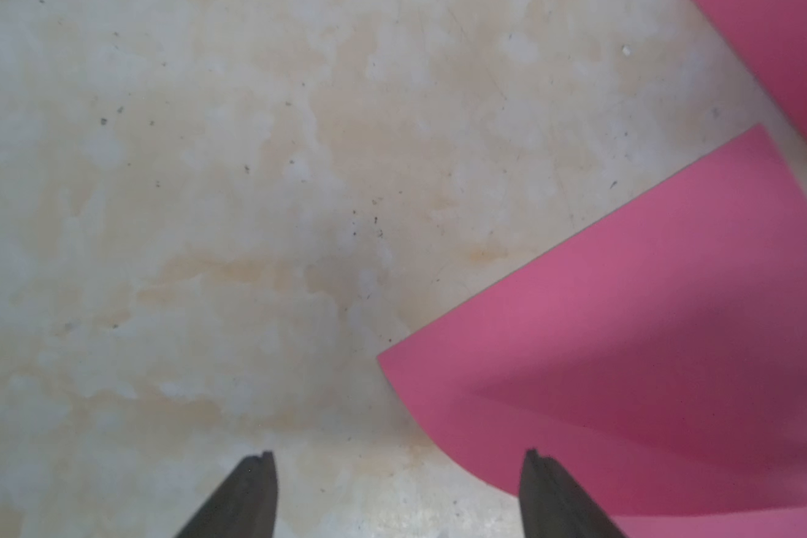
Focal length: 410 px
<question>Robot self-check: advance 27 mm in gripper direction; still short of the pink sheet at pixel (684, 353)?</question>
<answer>Yep.</answer>
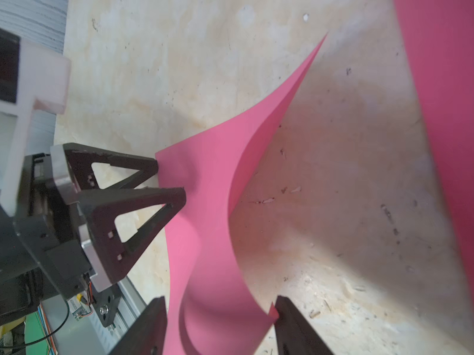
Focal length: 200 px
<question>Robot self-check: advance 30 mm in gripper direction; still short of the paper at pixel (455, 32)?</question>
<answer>Yep.</answer>
